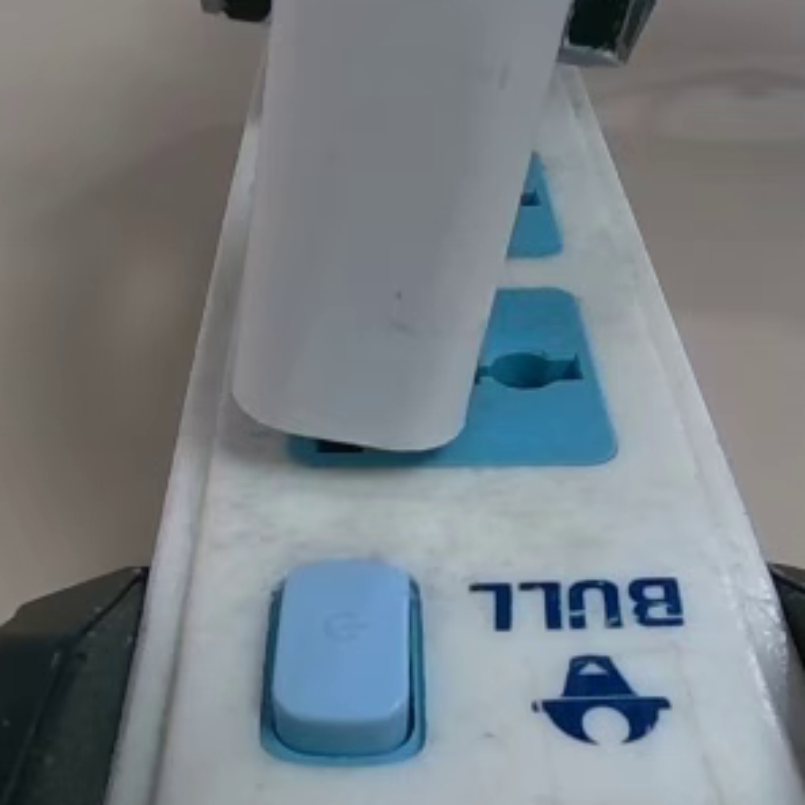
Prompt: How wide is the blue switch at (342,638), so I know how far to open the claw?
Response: 12 millimetres

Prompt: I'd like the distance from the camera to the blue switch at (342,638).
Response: 87 millimetres

